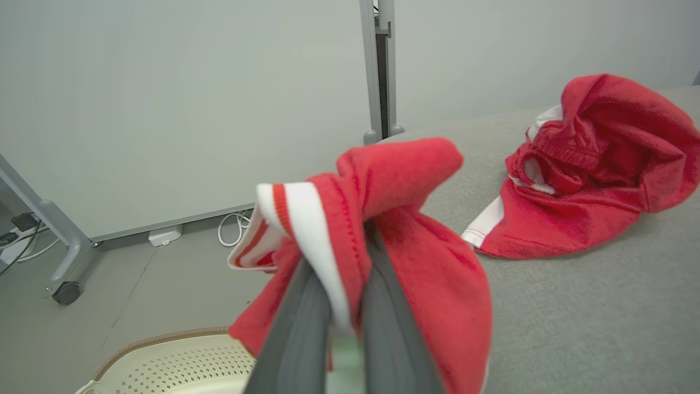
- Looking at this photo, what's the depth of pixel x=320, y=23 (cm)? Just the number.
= 58.5
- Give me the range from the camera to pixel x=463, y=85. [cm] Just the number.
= 71.7
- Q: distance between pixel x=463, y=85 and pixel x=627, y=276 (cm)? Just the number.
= 63.7
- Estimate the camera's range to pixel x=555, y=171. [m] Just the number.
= 0.239
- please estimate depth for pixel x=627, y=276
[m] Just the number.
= 0.200
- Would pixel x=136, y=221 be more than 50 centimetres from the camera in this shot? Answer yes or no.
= Yes
